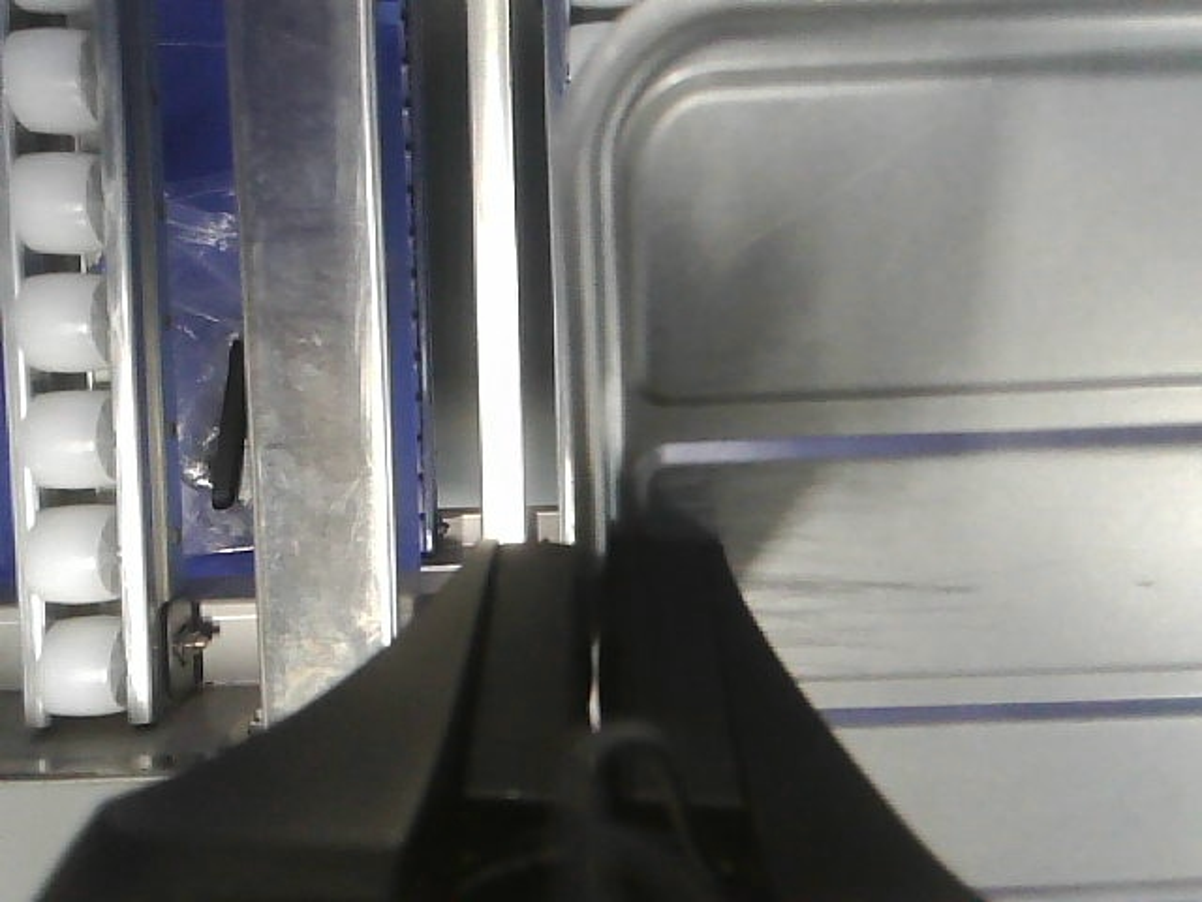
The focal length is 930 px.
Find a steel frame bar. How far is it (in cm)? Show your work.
Location: (310, 359)
Edge pixels: (247, 362), (387, 355)
Size in the image = √((387 - 247)² + (362 - 355)²) = 140 px
Actual size ≈ 3.6 cm
Distance from the camera = focal length · actual size / size in the image = 930 · 3.6 / 140 = 23.9 cm
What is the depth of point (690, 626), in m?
0.091
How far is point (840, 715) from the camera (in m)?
0.140
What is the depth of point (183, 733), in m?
0.277
